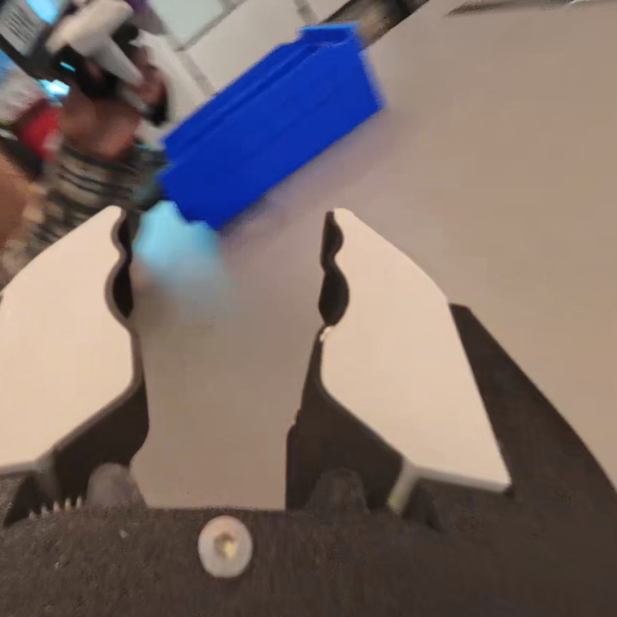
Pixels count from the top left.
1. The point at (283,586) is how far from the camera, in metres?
0.051 metres
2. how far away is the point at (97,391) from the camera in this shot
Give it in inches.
2.7 inches
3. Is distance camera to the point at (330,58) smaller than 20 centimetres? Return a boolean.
false
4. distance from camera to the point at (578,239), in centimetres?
27.2 centimetres
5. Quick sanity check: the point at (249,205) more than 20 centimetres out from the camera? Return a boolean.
true
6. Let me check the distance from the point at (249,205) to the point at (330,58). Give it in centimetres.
19.3 centimetres
